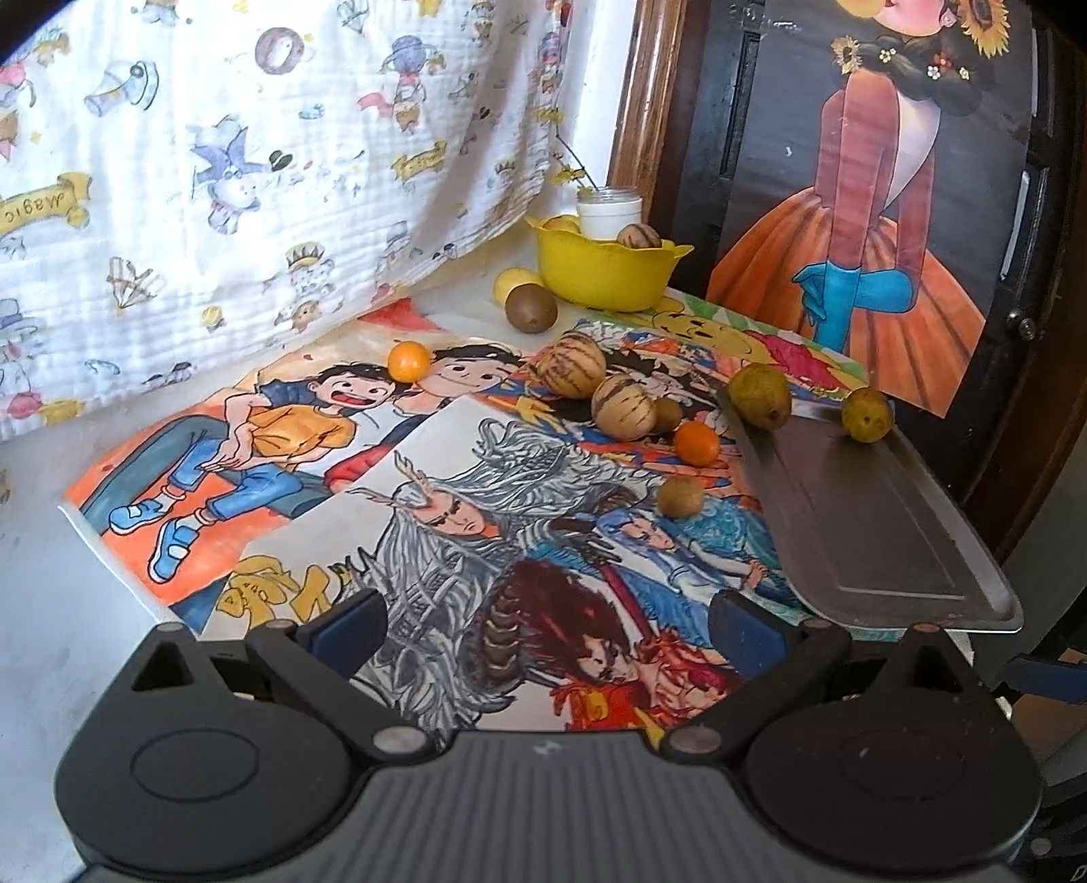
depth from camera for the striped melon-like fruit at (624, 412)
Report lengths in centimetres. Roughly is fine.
Approximately 33 cm.

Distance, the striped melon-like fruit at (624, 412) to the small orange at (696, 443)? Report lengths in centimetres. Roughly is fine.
I get 6 cm.

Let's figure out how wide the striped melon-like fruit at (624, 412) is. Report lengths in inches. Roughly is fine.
About 2 in, judging by the image.

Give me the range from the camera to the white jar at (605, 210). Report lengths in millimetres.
547 mm.

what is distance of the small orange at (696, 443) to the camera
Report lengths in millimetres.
Looks like 338 mm.

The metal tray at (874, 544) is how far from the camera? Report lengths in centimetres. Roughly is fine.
Maybe 29 cm.

